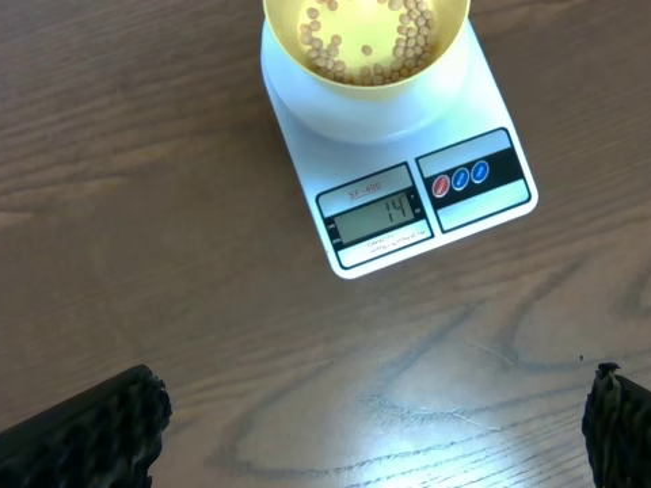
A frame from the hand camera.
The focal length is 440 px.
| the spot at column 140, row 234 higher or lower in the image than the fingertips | higher |
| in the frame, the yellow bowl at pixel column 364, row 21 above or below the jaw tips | above |
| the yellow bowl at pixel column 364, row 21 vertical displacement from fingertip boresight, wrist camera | up by 0.077m |
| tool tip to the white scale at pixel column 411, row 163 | 0.227m |
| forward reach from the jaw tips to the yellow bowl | 0.258m |
